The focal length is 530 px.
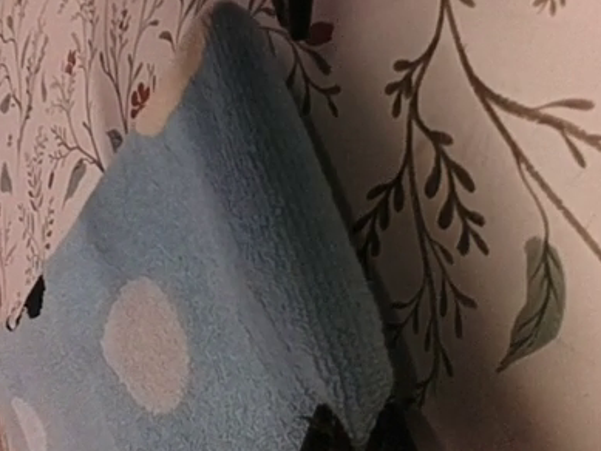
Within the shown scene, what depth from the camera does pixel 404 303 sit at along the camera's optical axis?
117 mm

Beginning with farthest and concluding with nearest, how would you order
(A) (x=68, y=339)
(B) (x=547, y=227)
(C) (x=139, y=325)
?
(A) (x=68, y=339) > (C) (x=139, y=325) > (B) (x=547, y=227)

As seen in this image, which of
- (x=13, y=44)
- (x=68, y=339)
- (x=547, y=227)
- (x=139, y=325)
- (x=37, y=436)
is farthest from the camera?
(x=13, y=44)

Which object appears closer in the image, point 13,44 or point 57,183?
point 57,183

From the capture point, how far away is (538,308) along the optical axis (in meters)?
0.096

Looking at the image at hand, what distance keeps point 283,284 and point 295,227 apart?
12 mm

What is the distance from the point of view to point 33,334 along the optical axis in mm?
230

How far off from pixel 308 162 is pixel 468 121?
36mm

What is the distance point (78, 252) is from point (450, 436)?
146 millimetres

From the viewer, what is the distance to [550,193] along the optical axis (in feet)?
0.312

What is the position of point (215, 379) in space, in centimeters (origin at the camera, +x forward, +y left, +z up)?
(12.6, 2.1, -3.8)

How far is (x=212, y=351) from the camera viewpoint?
0.417ft

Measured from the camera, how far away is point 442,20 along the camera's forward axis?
0.112 m

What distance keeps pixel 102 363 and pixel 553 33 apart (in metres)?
0.174

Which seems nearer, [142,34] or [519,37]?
[519,37]

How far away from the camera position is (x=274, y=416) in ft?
0.360

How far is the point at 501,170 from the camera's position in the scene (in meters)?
0.102

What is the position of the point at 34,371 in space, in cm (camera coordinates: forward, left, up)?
(23.6, 13.3, -7.5)

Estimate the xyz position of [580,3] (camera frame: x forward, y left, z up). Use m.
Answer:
(0.090, -0.057, 0.044)

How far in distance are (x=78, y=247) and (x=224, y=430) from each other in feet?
0.327

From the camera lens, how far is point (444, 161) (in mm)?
111

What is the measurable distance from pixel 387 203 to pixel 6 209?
0.285m

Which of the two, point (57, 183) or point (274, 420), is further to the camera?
point (57, 183)
